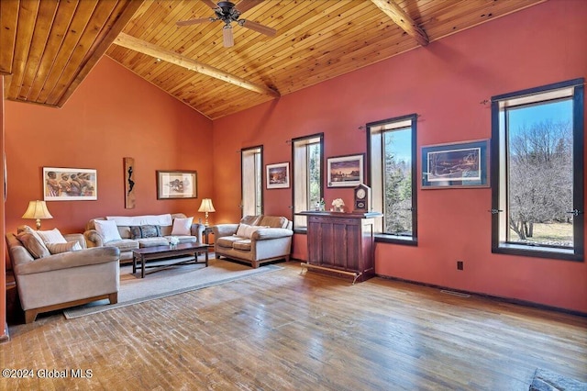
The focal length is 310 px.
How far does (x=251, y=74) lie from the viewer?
6.25 m

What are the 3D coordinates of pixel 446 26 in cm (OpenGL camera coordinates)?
(202, 224, -411)

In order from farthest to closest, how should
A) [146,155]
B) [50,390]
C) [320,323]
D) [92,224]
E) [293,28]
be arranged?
1. [146,155]
2. [92,224]
3. [293,28]
4. [320,323]
5. [50,390]

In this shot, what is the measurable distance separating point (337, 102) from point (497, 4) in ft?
8.49

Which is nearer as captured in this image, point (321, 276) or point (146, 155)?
point (321, 276)

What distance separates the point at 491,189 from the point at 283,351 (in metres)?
3.17

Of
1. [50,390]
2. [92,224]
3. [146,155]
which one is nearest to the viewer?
[50,390]

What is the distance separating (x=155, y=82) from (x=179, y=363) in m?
6.80

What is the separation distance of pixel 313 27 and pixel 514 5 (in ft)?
8.28

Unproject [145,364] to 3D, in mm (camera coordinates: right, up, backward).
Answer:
(-1172, -1339, -2461)

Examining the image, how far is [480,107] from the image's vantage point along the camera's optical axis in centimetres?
395

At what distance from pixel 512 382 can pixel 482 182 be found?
8.07 ft

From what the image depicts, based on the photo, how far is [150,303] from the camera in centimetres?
391

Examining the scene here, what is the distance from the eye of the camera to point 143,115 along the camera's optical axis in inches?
287

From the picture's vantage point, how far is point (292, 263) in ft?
20.1

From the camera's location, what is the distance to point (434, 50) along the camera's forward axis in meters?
4.36

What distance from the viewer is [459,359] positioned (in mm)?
2477

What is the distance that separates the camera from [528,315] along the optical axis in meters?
3.35

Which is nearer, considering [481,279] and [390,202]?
[481,279]

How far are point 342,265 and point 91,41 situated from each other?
416cm

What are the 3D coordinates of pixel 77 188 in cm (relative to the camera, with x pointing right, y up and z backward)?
(-445, 14, -641)

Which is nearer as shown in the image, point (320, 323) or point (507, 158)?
point (320, 323)

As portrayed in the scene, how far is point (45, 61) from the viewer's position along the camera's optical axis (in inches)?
109
